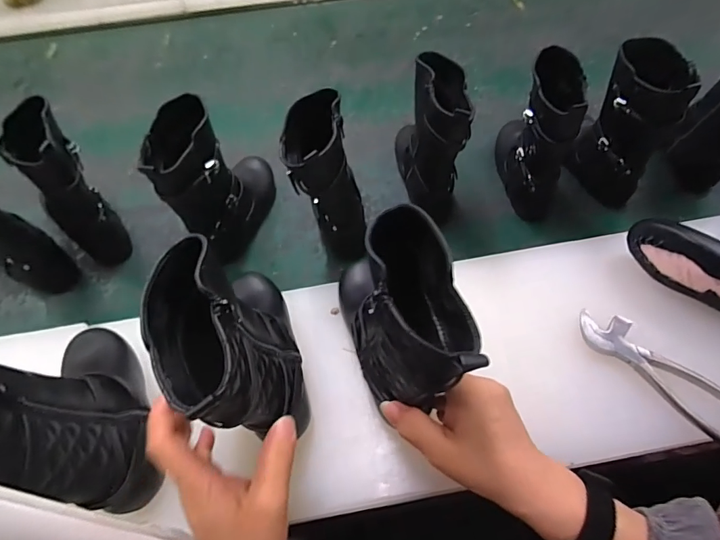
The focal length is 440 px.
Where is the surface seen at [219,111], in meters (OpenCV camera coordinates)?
(-0.257, -0.296, 0.840)

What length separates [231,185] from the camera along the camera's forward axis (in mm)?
585

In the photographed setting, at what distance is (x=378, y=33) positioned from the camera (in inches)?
38.62

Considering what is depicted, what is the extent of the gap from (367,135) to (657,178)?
0.469 meters

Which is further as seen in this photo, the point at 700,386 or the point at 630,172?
the point at 630,172

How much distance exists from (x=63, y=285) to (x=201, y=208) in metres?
0.250

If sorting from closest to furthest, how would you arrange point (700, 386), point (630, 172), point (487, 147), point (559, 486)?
1. point (559, 486)
2. point (700, 386)
3. point (630, 172)
4. point (487, 147)

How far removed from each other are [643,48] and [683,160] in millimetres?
216

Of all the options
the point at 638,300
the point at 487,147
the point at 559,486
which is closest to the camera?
the point at 559,486

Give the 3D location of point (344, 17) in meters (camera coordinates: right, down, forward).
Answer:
(-0.033, -0.595, 1.036)

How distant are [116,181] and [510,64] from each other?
732mm

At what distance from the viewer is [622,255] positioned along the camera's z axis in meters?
0.492

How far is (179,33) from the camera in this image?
41.21 inches

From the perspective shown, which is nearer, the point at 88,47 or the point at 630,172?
the point at 630,172

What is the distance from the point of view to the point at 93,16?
3.562 feet

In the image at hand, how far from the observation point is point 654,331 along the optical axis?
1.594ft

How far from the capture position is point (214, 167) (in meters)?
0.503

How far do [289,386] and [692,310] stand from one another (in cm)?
43.3

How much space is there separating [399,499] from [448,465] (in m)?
0.107

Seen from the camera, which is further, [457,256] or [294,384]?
[457,256]

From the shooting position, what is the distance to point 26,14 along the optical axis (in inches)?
43.69

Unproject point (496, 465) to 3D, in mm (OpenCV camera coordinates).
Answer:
(97, 137, 298)

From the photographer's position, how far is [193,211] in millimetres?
535
